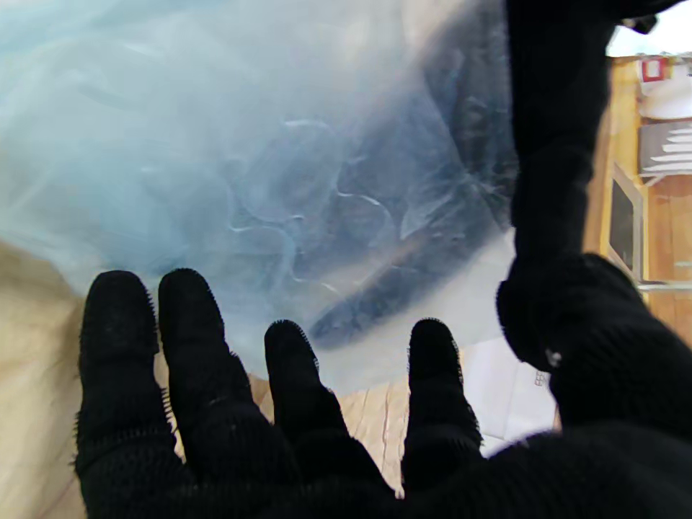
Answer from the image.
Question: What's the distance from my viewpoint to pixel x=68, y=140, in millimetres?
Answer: 113 millimetres

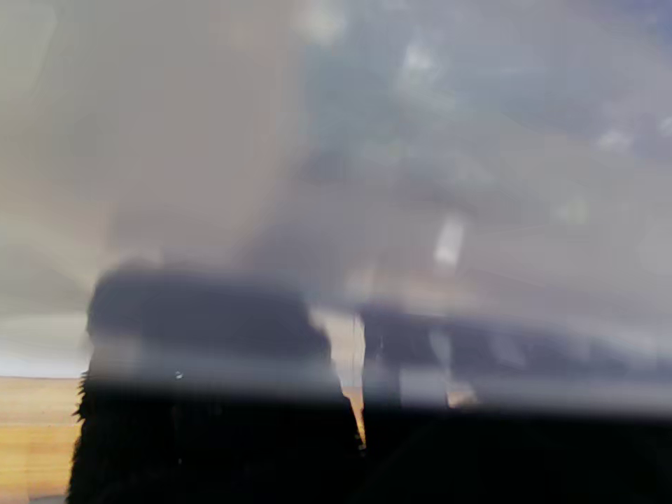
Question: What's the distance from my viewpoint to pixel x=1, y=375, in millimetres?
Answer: 245 millimetres

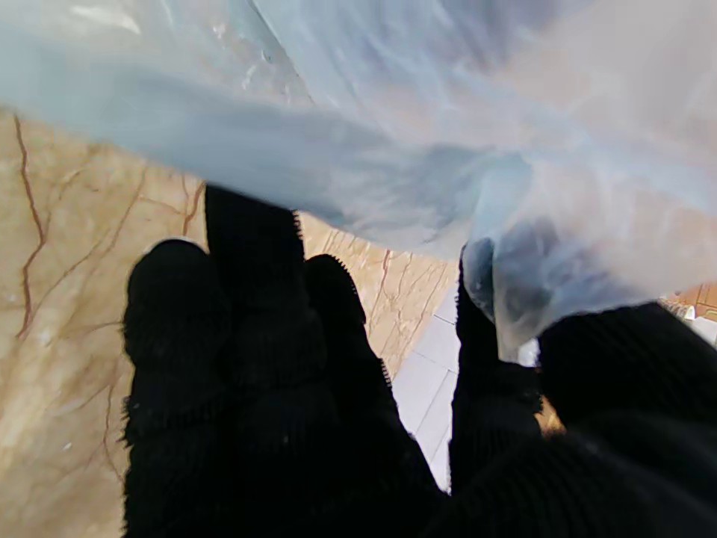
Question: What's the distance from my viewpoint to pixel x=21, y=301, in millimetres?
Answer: 137 millimetres

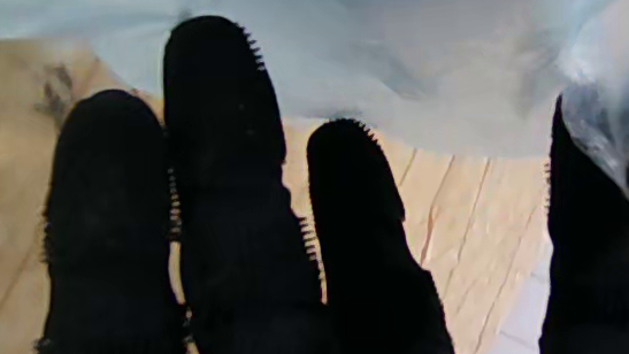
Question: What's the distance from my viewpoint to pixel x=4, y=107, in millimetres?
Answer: 147 millimetres

